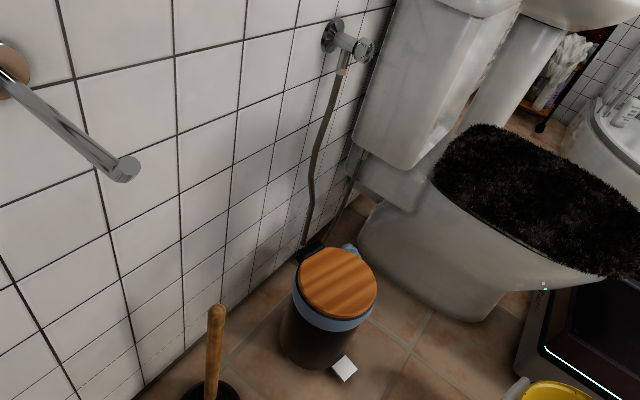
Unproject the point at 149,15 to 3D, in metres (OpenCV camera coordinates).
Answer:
(-0.157, -0.170, 0.343)

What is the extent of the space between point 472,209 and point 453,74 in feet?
0.947

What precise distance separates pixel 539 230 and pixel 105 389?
2.818 ft

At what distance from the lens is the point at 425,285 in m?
1.074

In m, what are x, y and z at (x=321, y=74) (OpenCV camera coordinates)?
(0.003, -0.224, 0.666)

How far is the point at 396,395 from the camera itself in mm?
891

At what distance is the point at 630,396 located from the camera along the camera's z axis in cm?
81.3

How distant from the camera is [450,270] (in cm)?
99.6

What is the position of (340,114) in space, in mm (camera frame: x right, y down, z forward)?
(46, -191, 833)

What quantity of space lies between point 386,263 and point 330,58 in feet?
2.190

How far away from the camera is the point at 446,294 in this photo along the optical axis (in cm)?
105.2

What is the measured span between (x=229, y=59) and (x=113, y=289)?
1.150 ft

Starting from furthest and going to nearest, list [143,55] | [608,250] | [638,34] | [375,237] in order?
[638,34] → [375,237] → [608,250] → [143,55]

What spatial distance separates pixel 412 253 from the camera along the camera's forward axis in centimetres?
105.0

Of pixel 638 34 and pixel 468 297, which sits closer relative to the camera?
pixel 468 297

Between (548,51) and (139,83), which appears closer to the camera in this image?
(139,83)

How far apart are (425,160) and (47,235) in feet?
2.586

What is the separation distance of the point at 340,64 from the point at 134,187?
1.240 ft

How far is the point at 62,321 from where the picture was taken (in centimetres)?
47.2

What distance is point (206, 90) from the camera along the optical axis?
17.91 inches

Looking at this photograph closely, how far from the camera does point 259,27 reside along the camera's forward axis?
0.470m

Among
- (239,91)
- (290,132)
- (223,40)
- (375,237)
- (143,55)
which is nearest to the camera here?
(143,55)

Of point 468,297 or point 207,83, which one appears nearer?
point 207,83
